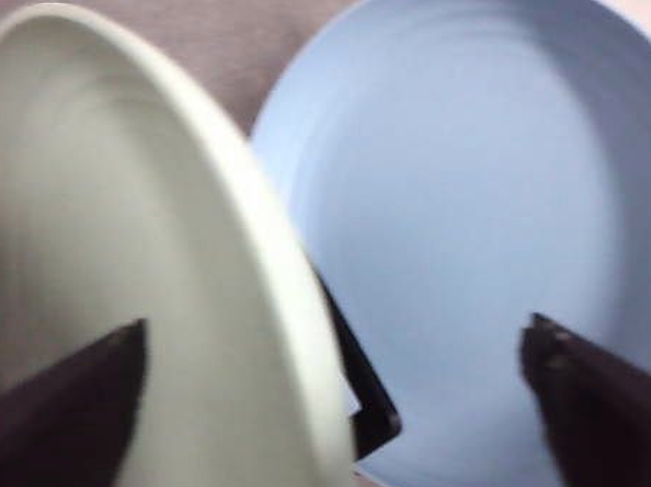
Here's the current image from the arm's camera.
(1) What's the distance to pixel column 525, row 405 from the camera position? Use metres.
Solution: I'd estimate 0.233 m.
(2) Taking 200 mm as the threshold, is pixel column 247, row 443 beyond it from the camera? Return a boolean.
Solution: false
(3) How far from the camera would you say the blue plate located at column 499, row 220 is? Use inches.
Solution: I'd estimate 9.5 in.
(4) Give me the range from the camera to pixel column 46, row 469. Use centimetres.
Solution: Looks like 7.8 cm.
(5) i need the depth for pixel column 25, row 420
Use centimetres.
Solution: Roughly 7.7 cm from the viewpoint.
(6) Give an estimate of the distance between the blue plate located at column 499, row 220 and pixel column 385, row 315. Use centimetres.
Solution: Around 6.1 cm.
